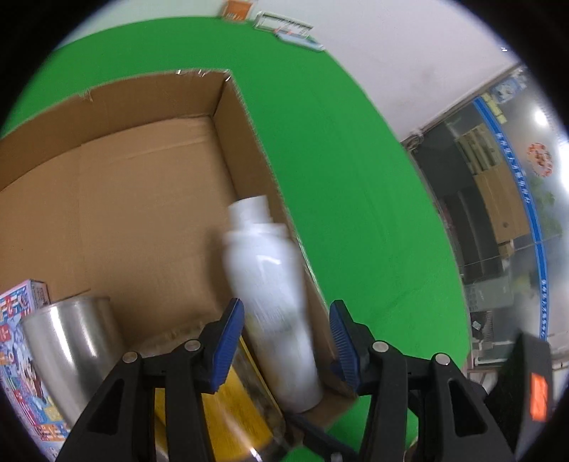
Compute the depth of the spot at <224, 220> in camera coordinates. Roughly is fine.
Answer: around 0.21 m
What's the distance from my viewpoint to the spot at <145, 139>? Roughly is fine.
Answer: around 0.19 m
i need the depth for the cardboard box at <142, 198>
Roughly is fine.
Answer: around 0.18 m
Give me the range from the camera to the spot at <205, 199>. Roughly is fine.
Answer: around 0.21 m
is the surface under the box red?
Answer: No, it's green.
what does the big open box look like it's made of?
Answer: It looks like brown cardboard.
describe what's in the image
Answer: A gripper with dark fingers and blue tips reaches toward a white bottle in an open cardboard box that also holds a metallic cylinder and a yellow item, all on a green surface.
